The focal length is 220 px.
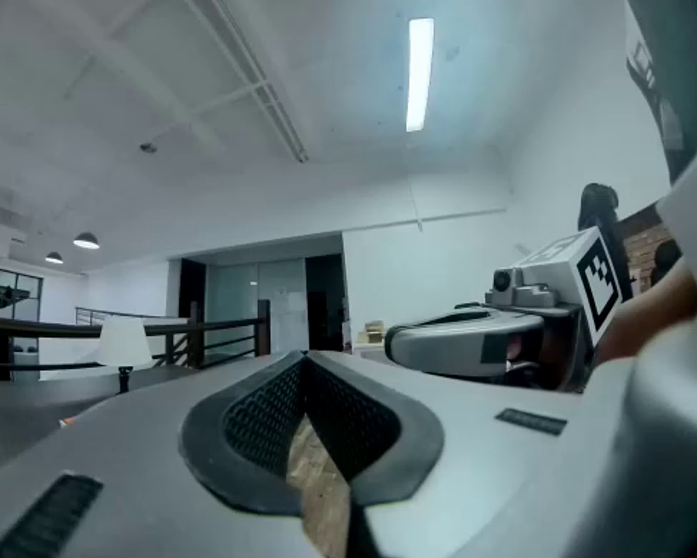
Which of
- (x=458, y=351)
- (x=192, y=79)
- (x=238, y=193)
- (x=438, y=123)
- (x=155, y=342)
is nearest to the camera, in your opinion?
(x=458, y=351)

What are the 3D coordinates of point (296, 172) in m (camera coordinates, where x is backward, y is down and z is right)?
(-3.188, -1.745, -0.806)

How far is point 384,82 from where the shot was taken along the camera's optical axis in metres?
1.955

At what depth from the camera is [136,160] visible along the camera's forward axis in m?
2.246

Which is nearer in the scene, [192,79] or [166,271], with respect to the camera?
[192,79]

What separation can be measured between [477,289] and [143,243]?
6197 millimetres

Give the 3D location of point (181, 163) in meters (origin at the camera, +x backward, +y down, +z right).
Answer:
(-2.694, -1.958, -2.852)

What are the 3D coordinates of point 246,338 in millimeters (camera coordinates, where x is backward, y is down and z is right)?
(-2661, 827, -1314)

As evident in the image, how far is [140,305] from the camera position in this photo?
354.2 centimetres

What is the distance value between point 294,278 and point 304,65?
14.108 ft

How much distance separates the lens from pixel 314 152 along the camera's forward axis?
3.027 metres

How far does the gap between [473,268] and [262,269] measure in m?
4.567

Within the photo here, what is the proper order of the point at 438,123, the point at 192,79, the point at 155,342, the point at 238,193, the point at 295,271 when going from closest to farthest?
the point at 192,79
the point at 155,342
the point at 438,123
the point at 238,193
the point at 295,271

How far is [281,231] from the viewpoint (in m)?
3.110

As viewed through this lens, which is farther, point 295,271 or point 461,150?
point 295,271

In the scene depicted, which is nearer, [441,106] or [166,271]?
[441,106]

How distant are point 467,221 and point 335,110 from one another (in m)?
2.336

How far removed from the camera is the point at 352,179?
3084 mm

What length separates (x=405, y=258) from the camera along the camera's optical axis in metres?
2.918

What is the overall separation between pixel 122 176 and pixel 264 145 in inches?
119.67

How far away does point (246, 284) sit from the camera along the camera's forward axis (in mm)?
5238

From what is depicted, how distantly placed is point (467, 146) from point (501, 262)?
74.10 inches

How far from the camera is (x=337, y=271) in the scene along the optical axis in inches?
201.63
